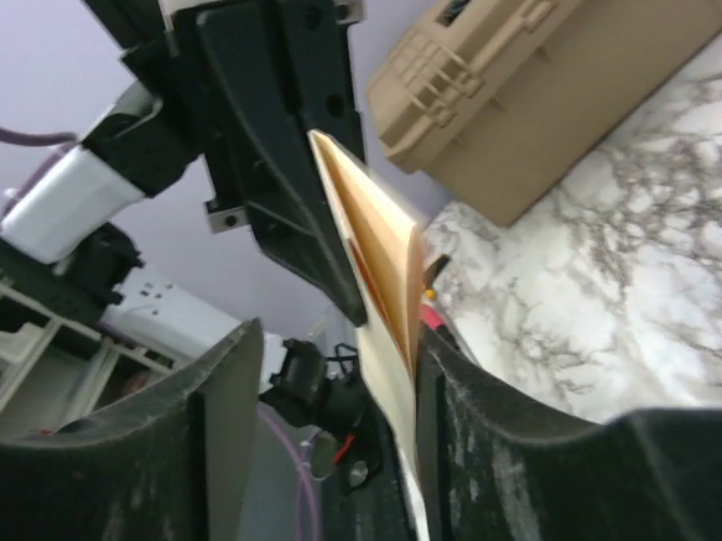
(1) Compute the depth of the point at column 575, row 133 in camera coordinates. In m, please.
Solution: Roughly 0.542 m from the viewpoint.
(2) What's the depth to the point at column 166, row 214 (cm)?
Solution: I'd estimate 79.1 cm.
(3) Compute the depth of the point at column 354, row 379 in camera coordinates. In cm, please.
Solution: The point at column 354, row 379 sits about 68.4 cm away.
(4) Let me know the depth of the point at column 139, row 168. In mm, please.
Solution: Somewhere near 312 mm.
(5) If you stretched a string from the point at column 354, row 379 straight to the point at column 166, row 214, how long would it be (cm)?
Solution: That's roughly 41.0 cm.
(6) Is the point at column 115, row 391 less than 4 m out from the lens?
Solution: Yes.
